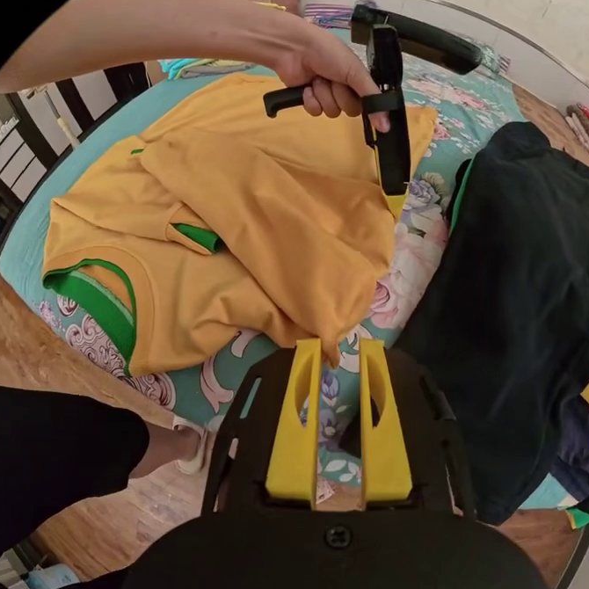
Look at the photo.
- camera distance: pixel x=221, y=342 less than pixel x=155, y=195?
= Yep.
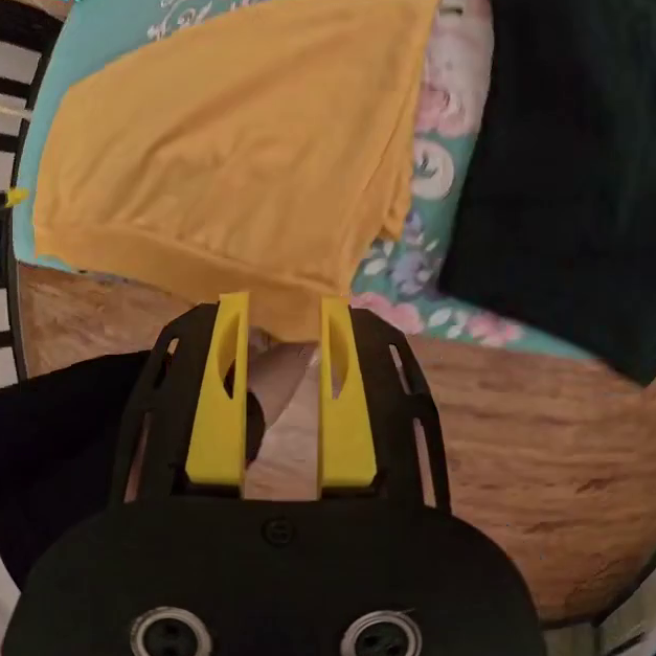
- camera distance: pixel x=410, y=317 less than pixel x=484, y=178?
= Nope.
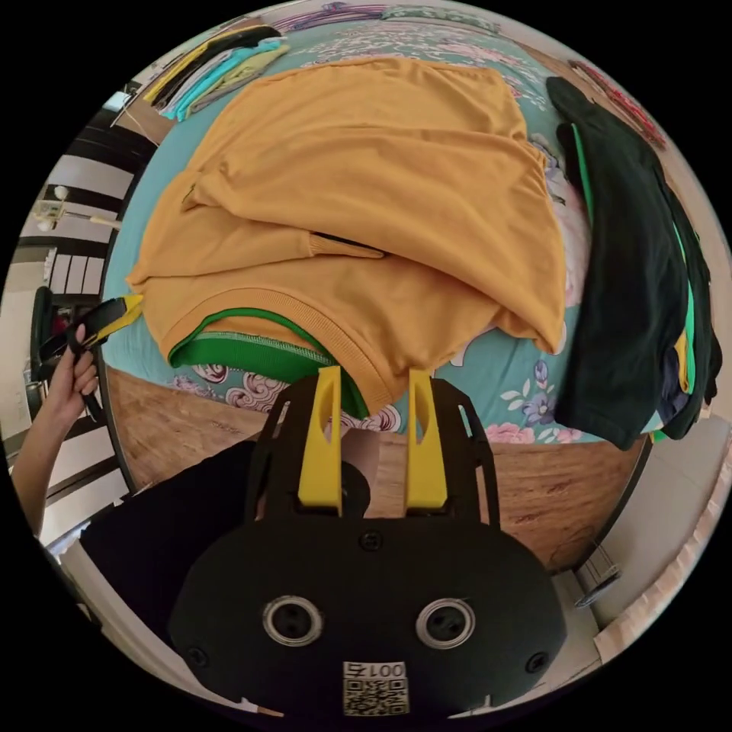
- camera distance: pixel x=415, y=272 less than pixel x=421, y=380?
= Nope.
